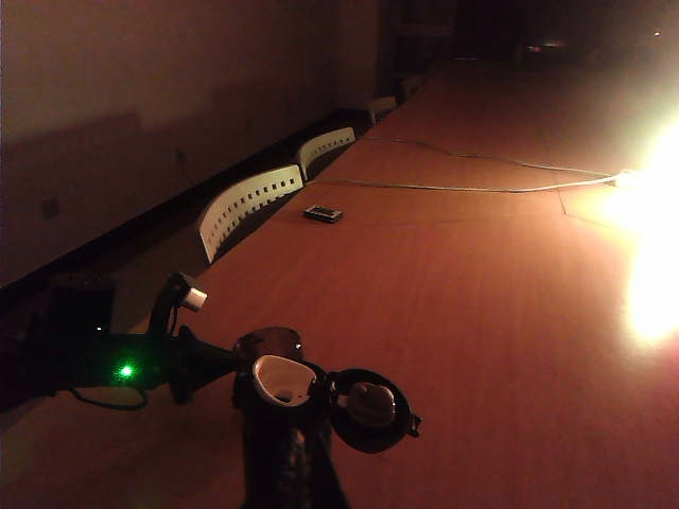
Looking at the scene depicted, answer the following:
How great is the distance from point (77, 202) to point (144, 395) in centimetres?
218.6

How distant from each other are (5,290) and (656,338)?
2417 mm

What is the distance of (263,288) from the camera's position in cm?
86.1

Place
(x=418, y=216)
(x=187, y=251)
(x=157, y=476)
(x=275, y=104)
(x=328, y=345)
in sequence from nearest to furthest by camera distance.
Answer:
(x=157, y=476) < (x=328, y=345) < (x=418, y=216) < (x=187, y=251) < (x=275, y=104)

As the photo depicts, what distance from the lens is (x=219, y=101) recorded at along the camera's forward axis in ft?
11.494

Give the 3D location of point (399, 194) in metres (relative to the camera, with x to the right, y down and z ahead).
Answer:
(0.149, -0.162, 1.334)

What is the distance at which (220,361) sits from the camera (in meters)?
0.560

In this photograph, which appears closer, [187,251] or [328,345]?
[328,345]

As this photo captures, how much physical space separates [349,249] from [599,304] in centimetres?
47.5

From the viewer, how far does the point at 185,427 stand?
567 mm

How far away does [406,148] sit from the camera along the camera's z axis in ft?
5.841

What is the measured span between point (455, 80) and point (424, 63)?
9.536 ft

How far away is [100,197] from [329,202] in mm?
1827

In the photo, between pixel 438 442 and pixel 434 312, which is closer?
pixel 438 442

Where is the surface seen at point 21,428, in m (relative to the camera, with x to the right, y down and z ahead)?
(-0.375, 0.204, 0.559)

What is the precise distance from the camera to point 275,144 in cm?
446.4

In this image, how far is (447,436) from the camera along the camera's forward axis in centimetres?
56.4

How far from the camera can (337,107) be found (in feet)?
19.895

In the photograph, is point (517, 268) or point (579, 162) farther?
point (579, 162)

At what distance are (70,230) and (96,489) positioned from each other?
7.445 feet

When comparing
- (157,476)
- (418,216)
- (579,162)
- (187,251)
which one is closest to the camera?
(157,476)

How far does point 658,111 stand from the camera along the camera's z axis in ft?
8.286

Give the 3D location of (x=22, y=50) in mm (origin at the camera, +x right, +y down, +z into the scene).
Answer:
(-1366, -858, 2037)
